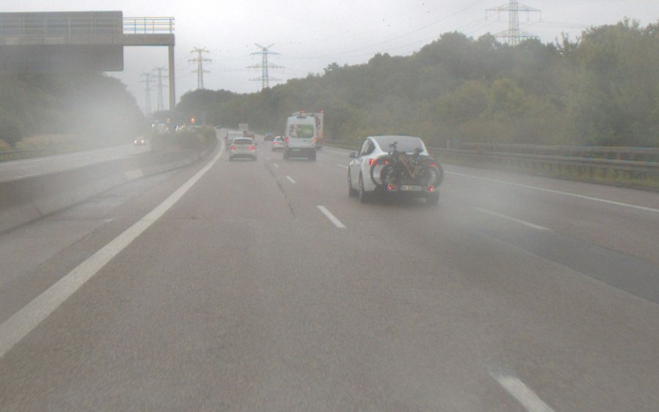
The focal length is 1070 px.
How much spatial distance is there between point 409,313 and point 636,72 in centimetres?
4729

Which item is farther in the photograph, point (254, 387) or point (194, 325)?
point (194, 325)

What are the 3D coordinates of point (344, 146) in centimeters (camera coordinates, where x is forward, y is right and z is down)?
(2377, 33, -126)

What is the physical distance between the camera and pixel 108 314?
9364mm

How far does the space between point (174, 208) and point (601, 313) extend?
15304 mm

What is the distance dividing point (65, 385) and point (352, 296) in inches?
171

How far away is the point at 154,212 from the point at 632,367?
1609 centimetres

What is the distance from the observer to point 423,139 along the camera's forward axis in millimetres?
23548

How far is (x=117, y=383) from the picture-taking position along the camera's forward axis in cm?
670

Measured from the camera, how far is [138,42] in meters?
63.3

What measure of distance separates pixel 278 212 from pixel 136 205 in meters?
3.96

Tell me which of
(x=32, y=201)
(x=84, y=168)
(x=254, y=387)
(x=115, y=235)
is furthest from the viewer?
(x=84, y=168)

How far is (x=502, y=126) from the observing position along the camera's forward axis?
2880 inches

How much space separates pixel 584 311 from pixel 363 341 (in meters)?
2.66

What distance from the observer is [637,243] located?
53.8 ft

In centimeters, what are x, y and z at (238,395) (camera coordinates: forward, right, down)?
(650, -55, 108)

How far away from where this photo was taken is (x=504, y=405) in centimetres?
640

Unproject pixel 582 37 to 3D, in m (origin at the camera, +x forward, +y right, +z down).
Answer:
(67.01, 15.76, -10.00)

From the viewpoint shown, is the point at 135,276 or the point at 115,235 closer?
the point at 135,276

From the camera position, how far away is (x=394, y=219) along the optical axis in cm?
2383

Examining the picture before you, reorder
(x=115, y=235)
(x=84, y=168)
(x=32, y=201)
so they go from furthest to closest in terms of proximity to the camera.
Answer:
1. (x=84, y=168)
2. (x=32, y=201)
3. (x=115, y=235)

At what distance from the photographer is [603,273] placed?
12.6 meters

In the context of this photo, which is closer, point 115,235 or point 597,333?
point 597,333
